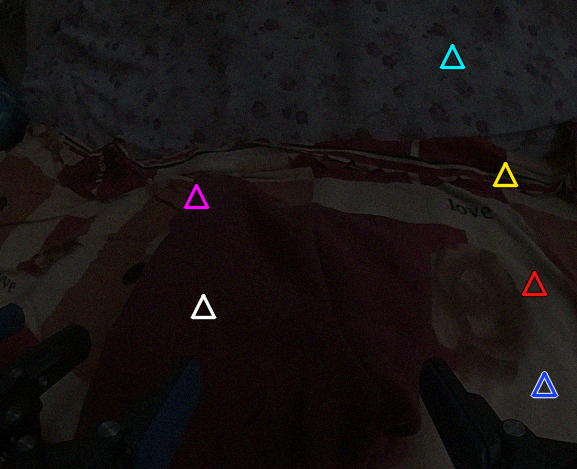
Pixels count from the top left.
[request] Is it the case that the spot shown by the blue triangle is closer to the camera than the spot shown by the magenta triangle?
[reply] yes
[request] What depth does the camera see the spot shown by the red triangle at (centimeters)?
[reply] 22
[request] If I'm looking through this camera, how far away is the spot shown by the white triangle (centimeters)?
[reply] 18
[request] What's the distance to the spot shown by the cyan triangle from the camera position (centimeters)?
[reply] 38
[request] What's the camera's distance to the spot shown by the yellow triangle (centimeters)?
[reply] 38
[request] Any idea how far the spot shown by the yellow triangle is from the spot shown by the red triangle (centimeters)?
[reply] 22
